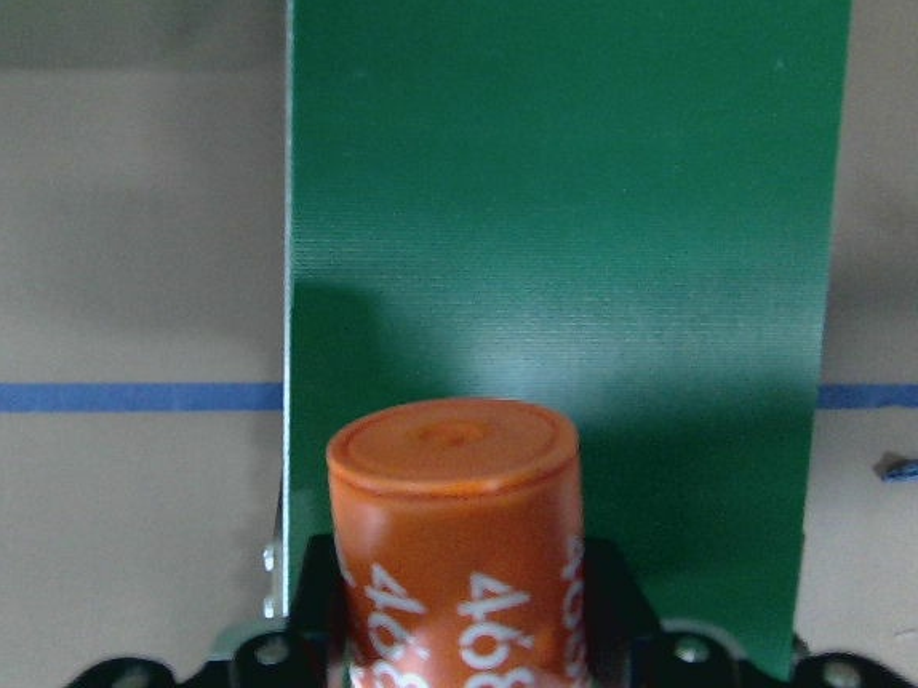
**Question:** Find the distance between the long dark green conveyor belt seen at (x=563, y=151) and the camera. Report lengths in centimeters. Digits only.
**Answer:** 19.1

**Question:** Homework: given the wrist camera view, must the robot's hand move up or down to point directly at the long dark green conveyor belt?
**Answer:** up

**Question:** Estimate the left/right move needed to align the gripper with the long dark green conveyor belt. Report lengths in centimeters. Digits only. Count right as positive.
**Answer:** 2.7

